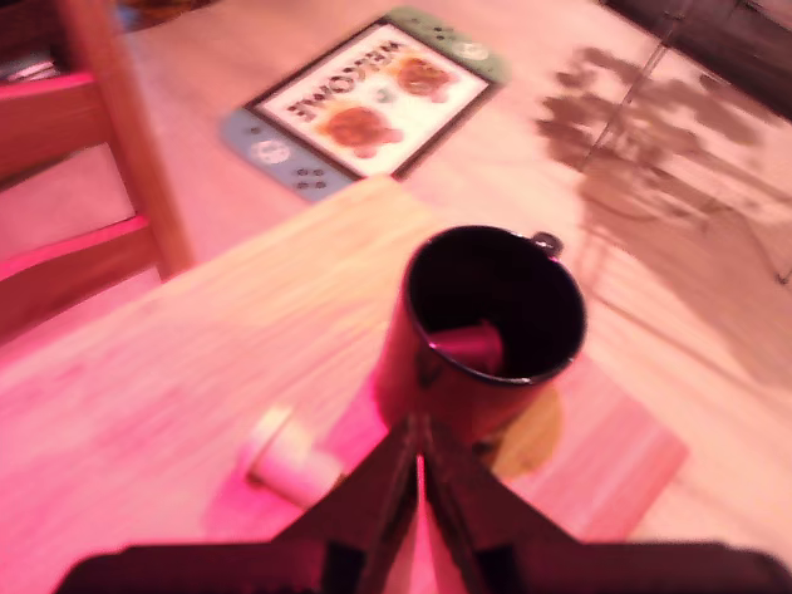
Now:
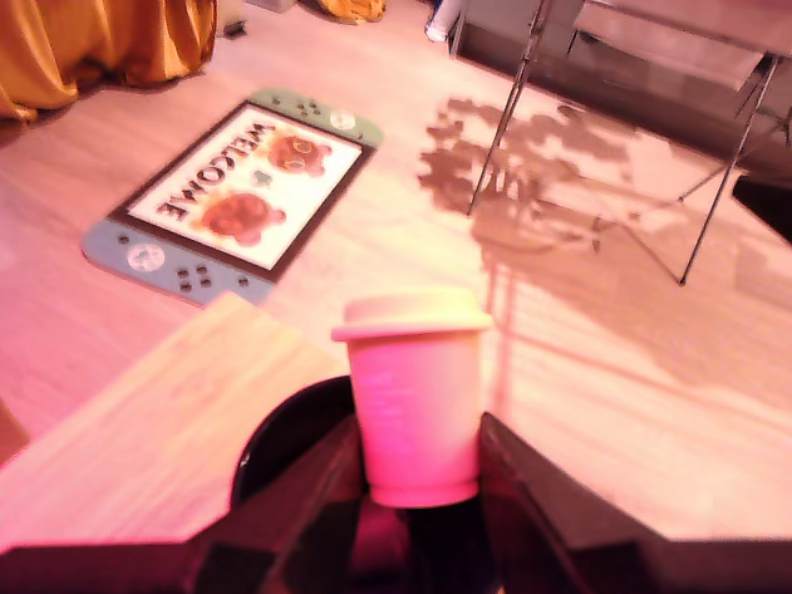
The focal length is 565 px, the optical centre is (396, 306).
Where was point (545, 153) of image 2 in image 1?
[674, 122]
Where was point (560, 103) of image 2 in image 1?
[703, 73]
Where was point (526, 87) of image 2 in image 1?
[671, 49]
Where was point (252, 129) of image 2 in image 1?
[386, 45]
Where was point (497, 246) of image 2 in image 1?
[600, 207]
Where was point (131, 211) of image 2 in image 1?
[264, 105]
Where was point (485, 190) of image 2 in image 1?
[602, 147]
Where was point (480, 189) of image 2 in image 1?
[598, 145]
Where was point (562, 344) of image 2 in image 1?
[642, 315]
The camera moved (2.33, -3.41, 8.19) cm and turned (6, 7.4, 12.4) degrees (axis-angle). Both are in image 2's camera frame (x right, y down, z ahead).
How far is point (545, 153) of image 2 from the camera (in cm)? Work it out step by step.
Same point in image 1: (674, 122)
Lens distortion: small
With the camera's turn undone = (674, 122) rotated by (-6, -7.4, -12.4) degrees = (546, 149)
Disparity in y = 149 - 153 = -4 px, too small to triangulate
Depth: about 189.9 cm
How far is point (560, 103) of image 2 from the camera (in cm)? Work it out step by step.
Same point in image 1: (703, 73)
Lens distortion: small
With the camera's turn undone = (703, 73) rotated by (-6, -7.4, -12.4) degrees = (560, 102)
Disparity in y = 102 - 103 = -1 px, too small to triangulate
Depth: about 215.3 cm
